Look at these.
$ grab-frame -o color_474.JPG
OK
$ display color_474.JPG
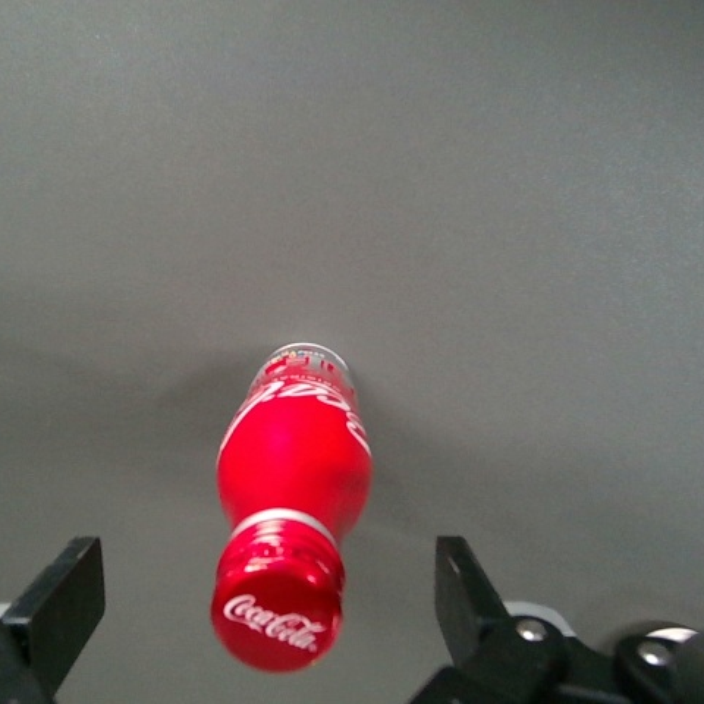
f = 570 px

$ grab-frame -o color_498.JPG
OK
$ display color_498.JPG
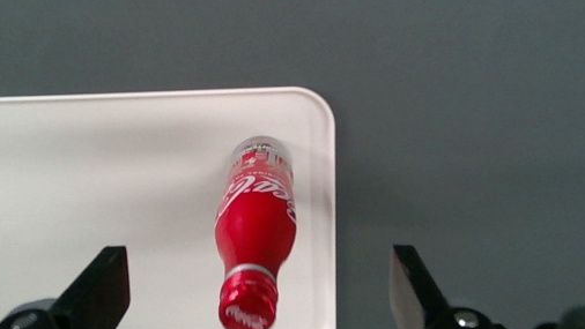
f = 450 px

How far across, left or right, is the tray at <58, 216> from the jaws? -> Around 0.179 meters to the left.
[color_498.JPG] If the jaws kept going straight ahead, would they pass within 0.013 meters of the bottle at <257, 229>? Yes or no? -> No
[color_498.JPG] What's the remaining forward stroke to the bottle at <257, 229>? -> About 0.080 meters.
